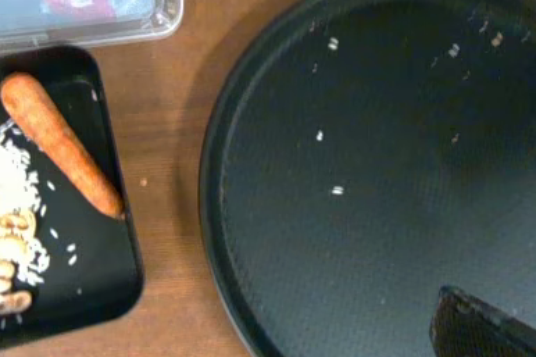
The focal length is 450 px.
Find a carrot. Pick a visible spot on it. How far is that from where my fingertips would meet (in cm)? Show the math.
Where the fingertips would meet: at (214, 313), depth ≈ 9.5 cm
Carrot: at (29, 104), depth ≈ 30.8 cm
Forward = object depth − fingertip depth = 30.8 − 9.5 = 21.3 cm
Right of the fingertips ≈ -12.8 cm
Down from the fingertips ≈ -6.7 cm
Straight-line distance = √(forward² + right² + down²) = √(21.3² + (-12.8)² + (-6.7)²) = 25.7 cm
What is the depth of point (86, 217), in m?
0.323
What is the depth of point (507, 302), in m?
0.327
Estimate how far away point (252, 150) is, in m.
0.339
